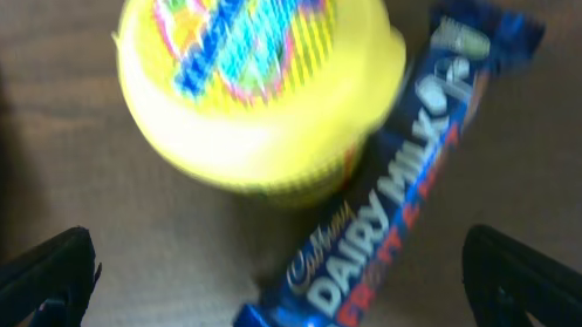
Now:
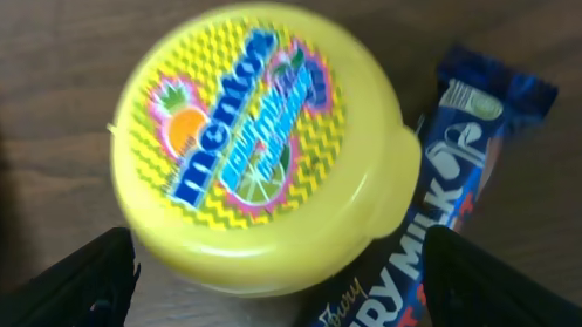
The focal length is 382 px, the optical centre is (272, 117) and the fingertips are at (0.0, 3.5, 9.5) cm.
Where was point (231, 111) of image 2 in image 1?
[229, 10]
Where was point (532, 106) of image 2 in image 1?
[518, 43]
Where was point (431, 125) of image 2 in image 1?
[422, 60]
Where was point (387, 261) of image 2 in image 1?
[375, 184]
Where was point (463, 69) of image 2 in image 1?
[454, 8]
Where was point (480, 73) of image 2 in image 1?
[472, 13]
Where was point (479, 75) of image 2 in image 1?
[470, 15]
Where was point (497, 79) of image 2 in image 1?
[486, 18]
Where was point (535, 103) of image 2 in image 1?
[522, 41]
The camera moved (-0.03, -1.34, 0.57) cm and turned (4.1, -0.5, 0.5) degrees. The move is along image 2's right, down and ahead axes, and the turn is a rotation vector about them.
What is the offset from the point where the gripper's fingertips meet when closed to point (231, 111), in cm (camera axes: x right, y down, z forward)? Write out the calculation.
In image 1: (229, 10)
Lens distortion: small
Corrected for the turn = (229, 10) rotated by (-4.1, 0.5, -0.5) degrees = (232, 39)
Parallax in y = 39 − 111 = -72 px
Pixels from centre = 39 − 117 = -78 px
Depth = (focal length × move down − pixels from centre × move ahead) / parallax = (382 × (-1.34) − (-78) × 0.57) / (-72) = (-511.88 − (-44.46)) / (-72) = -467.42 / (-72) = 6.5 cm
Right of the camera = (x − centre x) × depth / focal length = (231 − 272) × 6.5 / 382 = -0.7 cm
Down from the camera = (y − centre y) × depth / focal length = (111 − 117) × 6.5 / 382 = -0.1 cm
Offset = (right, down, depth) − fingertips = (-0.7, -0.1, 6.5) − (0.0, 3.5, 9.5) = (-0.7, -3.6, -3.0) cm
Is that point where the fingertips would close? no
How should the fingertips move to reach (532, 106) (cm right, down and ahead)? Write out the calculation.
In image 1: (518, 43)
Lens distortion: small
Corrected for the turn = (518, 43) rotated by (-4.1, 0.5, -0.5) degrees = (519, 69)
Parallax in y = 69 − 106 = -37 px
Pixels from centre = 69 − 117 = -48 px
Depth = (focal length × move down − pixels from centre × move ahead) / parallax = (382 × (-1.34) − (-48) × 0.57) / (-37) = (-511.88 − (-27.36)) / (-37) = -484.52 / (-37) = 13.1 cm
Right of the camera = (x − centre x) × depth / focal length = (532 − 272) × 13.1 / 382 = 8.9 cm
Down from the camera = (y − centre y) × depth / focal length = (106 − 117) × 13.1 / 382 = -0.4 cm
Offset = (right, down, depth) − fingertips = (8.9, -0.4, 13.1) − (0.0, 3.5, 9.5) = (8.9, -3.9, 3.6) cm
Is that point where the fingertips would close? no
